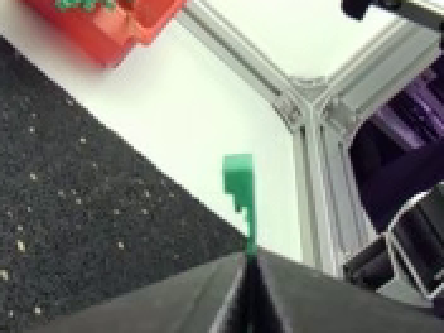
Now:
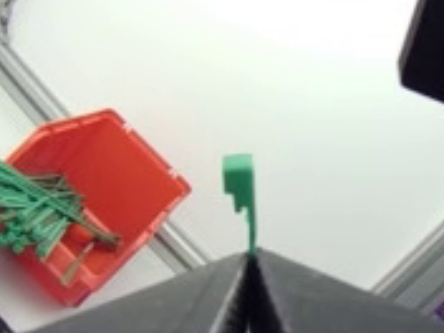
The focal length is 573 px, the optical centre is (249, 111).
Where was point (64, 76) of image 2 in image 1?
out of view
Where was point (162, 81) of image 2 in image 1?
out of view
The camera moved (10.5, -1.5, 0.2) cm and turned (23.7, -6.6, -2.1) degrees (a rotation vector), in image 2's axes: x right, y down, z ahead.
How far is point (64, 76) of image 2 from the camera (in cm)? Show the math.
Match in image 1: out of view, so can't triangulate
Estimated depth ≈ 81.8 cm
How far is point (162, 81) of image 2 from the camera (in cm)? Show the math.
Match in image 1: out of view, so can't triangulate
Estimated depth ≈ 79.6 cm
